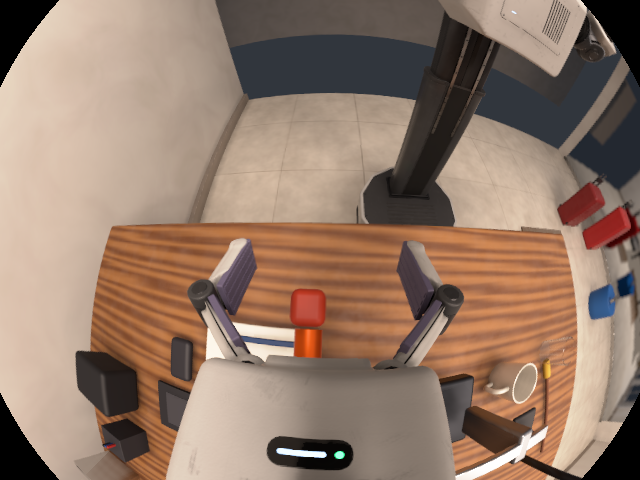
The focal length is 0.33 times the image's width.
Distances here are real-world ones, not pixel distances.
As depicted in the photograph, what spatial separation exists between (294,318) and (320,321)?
1.7 cm

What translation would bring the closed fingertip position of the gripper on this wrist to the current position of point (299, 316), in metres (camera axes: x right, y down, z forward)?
(-0.017, 0.039, -0.006)

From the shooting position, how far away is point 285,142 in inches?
63.55

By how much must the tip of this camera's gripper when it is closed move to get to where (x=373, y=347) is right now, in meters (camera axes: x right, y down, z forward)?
(0.100, 0.199, 0.234)

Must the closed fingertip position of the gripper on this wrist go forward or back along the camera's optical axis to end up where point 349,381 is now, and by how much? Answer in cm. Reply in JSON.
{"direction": "back", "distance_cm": 9.0}

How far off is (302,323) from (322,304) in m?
0.018

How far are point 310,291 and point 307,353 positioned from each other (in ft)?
0.140

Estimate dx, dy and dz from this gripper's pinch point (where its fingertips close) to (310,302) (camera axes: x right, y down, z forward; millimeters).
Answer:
(-10, 31, -3)

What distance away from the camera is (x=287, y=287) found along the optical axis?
425mm

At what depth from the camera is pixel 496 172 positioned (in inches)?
56.82

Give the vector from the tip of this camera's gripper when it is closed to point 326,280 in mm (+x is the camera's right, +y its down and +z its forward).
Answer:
(9, 72, 291)

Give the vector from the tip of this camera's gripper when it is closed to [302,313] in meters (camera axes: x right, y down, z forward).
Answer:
(-0.015, 0.037, -0.005)

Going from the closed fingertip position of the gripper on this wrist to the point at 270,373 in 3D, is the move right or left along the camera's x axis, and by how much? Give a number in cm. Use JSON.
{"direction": "left", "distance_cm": 1.7}

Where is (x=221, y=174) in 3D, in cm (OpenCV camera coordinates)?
(-78.6, -52.3, 152.7)

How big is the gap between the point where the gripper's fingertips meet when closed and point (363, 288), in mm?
306

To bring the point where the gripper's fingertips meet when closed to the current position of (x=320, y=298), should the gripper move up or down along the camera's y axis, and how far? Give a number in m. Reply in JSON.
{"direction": "down", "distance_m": 0.028}

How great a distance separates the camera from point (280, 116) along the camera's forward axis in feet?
5.810

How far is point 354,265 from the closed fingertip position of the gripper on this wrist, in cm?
31.0

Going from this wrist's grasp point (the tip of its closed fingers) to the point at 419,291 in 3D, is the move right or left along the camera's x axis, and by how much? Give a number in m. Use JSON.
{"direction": "right", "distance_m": 0.047}

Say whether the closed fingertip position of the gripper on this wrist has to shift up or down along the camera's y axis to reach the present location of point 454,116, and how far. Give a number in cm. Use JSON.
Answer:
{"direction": "up", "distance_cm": 44.5}
